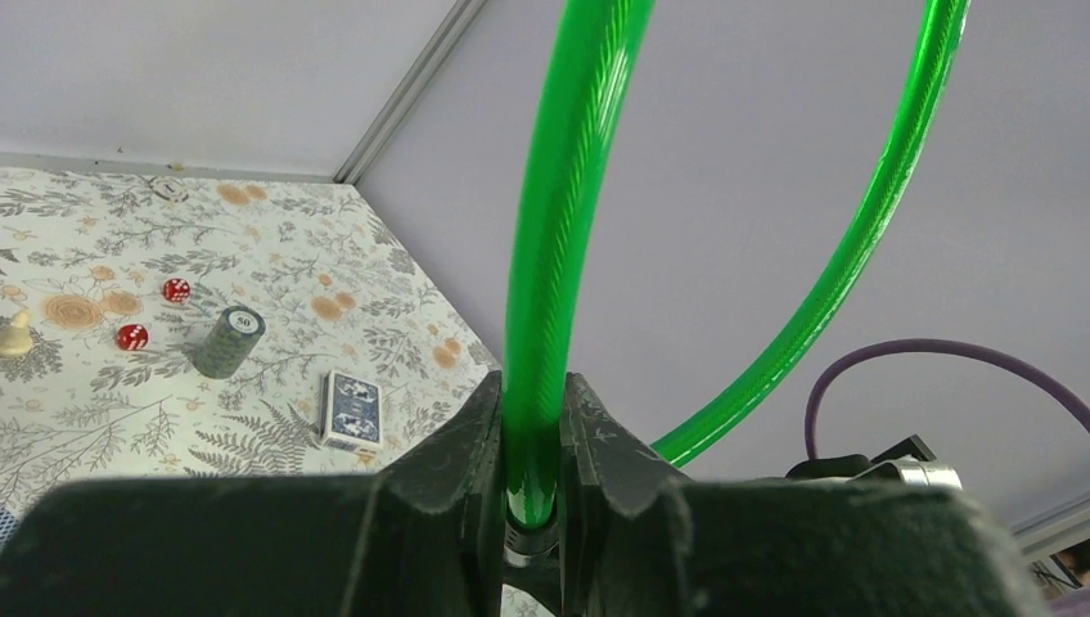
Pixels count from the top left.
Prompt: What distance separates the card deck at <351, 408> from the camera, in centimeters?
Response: ~60.1 cm

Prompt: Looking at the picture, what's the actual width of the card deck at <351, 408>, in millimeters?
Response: ~64 mm

